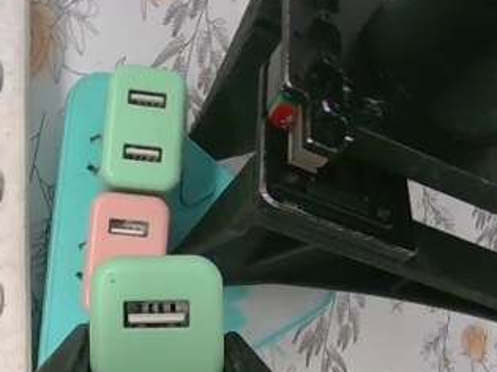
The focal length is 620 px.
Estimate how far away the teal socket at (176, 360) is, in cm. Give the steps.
Actual size ≈ 2.5 cm
Edge pixels: (90, 360), (223, 360)
Apparent size = 223 - 90 = 133 px
Depth = focal length × actual size / apparent size = 620 × 2.5 / 133 = 11.7 cm
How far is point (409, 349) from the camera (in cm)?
32.6
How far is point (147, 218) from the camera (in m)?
0.201
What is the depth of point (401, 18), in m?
0.172
